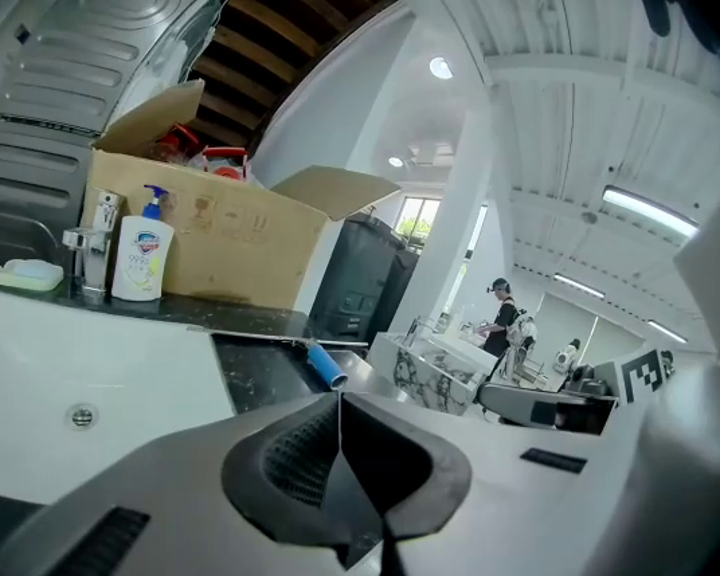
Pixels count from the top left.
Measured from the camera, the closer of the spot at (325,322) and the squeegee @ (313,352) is the squeegee @ (313,352).
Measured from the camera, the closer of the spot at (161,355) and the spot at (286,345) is the spot at (161,355).
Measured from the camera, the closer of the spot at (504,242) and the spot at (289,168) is the spot at (289,168).
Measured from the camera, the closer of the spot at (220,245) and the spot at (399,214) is the spot at (220,245).
